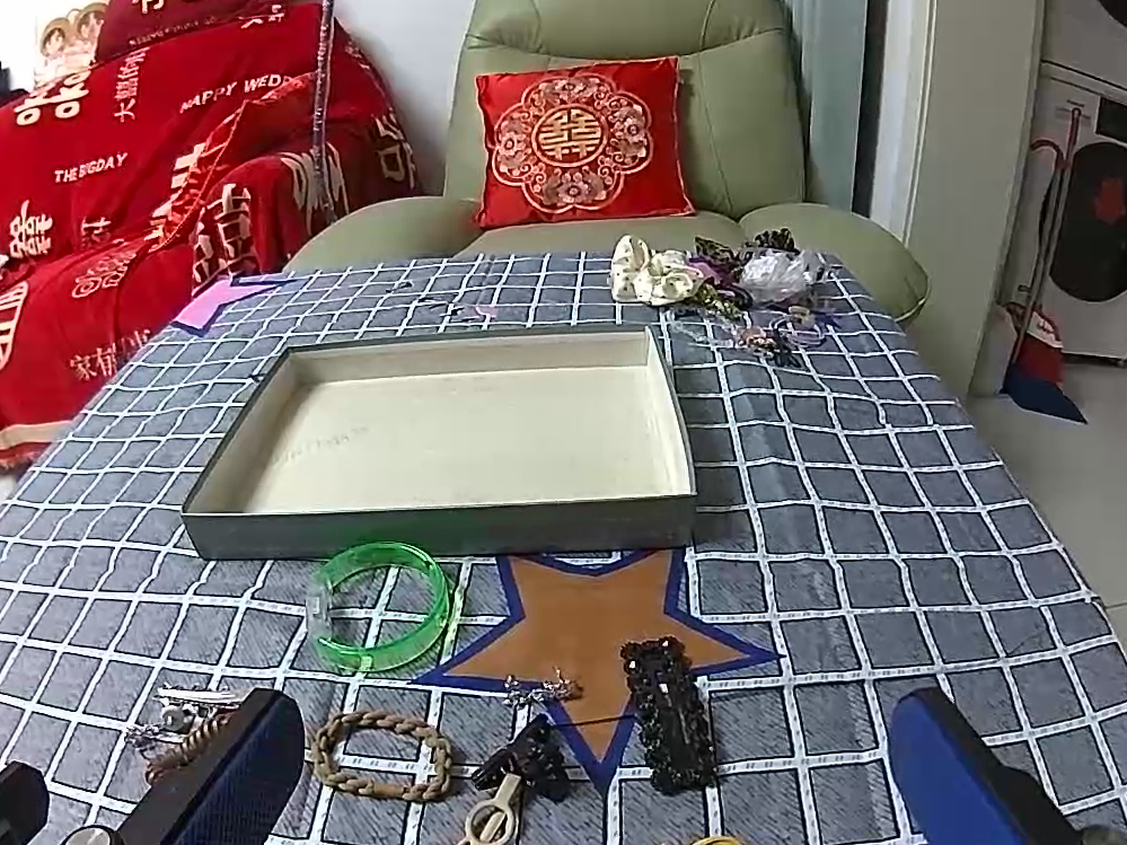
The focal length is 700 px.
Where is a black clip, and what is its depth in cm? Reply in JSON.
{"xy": [669, 725], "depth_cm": 27.8}
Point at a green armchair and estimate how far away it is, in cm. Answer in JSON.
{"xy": [740, 86], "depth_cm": 125.7}
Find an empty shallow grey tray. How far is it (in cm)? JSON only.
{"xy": [431, 524], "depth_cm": 35.2}
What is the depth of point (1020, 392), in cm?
154.6
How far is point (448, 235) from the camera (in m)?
1.139
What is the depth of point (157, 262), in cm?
113.4
